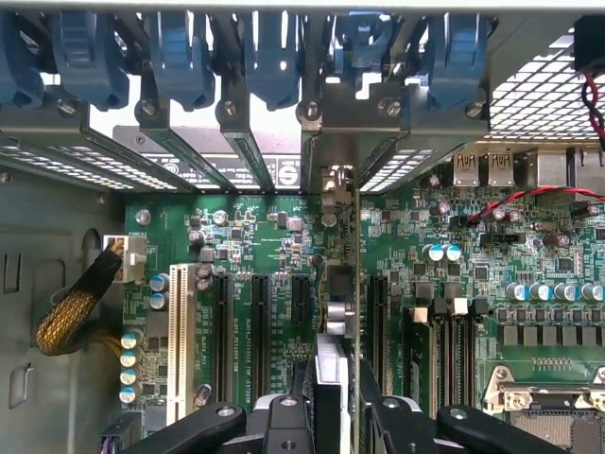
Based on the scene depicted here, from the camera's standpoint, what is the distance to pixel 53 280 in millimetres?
156

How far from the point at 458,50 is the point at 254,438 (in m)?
0.102

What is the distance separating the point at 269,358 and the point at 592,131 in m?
0.183

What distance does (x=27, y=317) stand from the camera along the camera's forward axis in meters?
0.142

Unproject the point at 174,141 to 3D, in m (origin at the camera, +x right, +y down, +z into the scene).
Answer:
(-0.035, -0.025, 0.103)

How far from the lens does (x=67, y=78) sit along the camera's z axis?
0.264 feet

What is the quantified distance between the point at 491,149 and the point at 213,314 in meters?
0.163

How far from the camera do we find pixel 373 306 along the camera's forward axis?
0.195 metres

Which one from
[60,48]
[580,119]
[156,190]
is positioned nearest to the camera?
[60,48]

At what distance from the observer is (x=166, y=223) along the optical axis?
0.663 feet

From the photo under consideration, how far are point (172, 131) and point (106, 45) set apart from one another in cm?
2.4

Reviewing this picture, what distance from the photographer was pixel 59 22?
77 millimetres

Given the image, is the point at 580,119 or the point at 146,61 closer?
the point at 146,61

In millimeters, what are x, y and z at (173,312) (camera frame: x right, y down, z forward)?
(-64, 41, 187)

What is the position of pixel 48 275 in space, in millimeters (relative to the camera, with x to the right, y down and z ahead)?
(-106, 18, 154)

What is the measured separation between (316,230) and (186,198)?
7.3cm

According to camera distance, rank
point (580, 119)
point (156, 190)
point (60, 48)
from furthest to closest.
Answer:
point (156, 190)
point (580, 119)
point (60, 48)

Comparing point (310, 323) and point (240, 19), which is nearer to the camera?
point (240, 19)

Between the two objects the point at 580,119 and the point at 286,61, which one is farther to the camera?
the point at 580,119

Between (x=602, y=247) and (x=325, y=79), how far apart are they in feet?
0.654

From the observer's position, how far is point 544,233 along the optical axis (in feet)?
0.664

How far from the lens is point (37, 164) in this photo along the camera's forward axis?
0.129m

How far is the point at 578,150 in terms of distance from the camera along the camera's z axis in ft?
0.570
